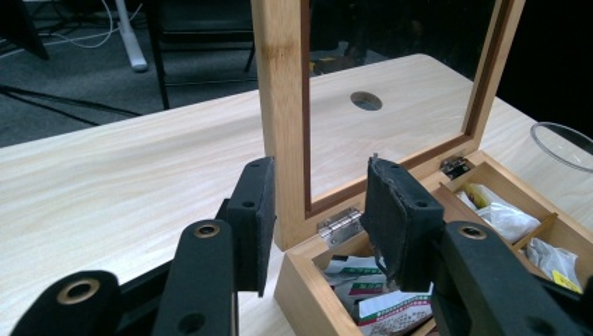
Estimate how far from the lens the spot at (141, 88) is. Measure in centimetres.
141.6 cm

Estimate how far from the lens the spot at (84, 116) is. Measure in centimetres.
123.9 cm

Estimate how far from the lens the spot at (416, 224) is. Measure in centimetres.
6.1 cm

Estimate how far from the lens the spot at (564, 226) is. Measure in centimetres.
24.8 cm

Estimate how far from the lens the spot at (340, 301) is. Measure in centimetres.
18.9 cm

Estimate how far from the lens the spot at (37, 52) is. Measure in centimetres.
124.1 cm

